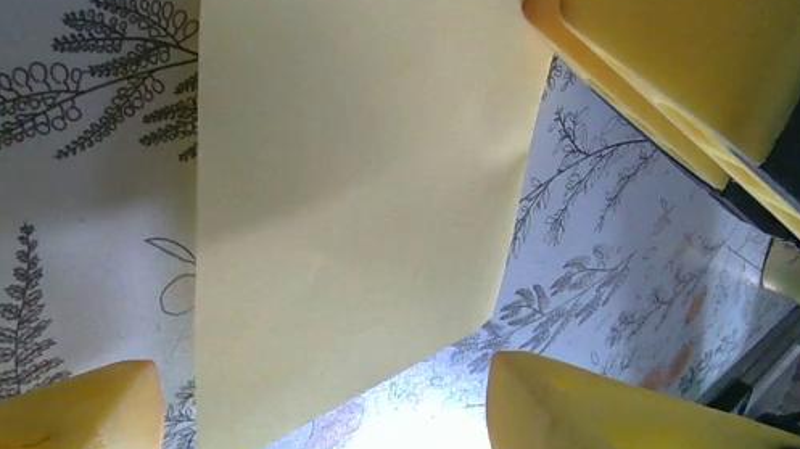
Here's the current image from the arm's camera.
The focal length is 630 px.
from the fingertips, is the paper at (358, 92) under 0.021m away
Yes or no? no
